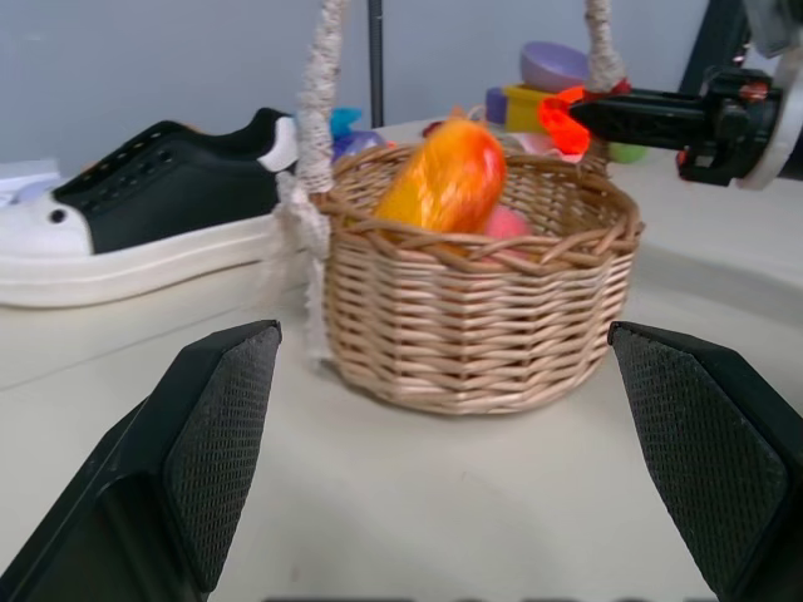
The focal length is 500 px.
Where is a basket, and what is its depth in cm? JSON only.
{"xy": [447, 322], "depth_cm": 21.4}
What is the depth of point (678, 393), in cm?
7.9
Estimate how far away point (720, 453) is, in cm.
6.8
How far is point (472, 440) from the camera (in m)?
0.253
